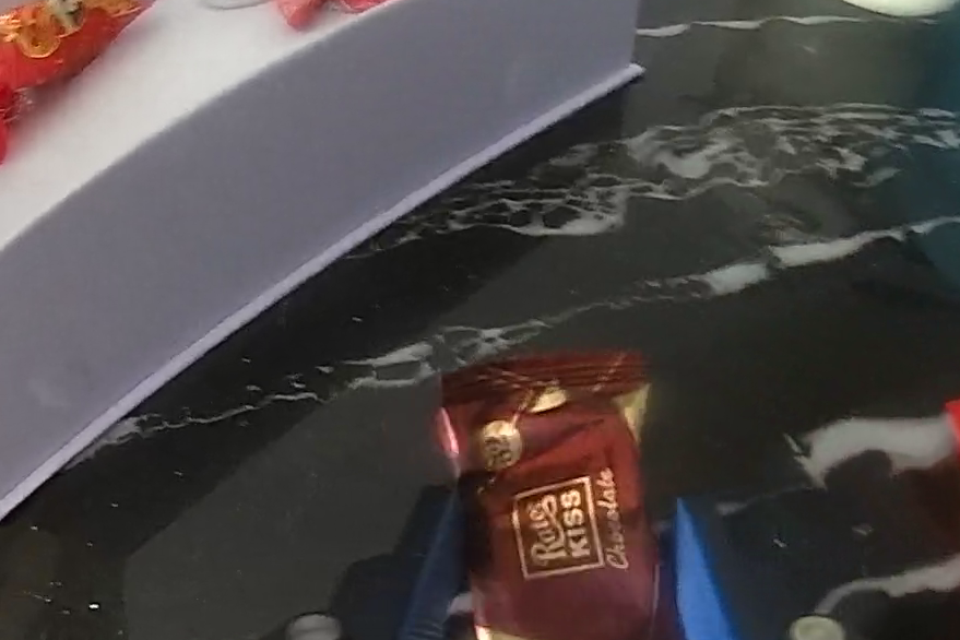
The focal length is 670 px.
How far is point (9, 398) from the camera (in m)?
0.104
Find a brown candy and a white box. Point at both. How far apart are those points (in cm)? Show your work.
Brown candy: at (575, 624), depth ≈ 10.8 cm
White box: at (10, 308), depth ≈ 9.4 cm
Offset in the image plane ≈ 11.9 cm
Depth offset = 10.8 − 9.4 = 1.4 cm
Straight-line distance = √(offset in the image plane² + depth offset²) = √(11.9² + 1.4²) = 12.0 cm
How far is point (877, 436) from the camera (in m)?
0.139
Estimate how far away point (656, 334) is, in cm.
15.1
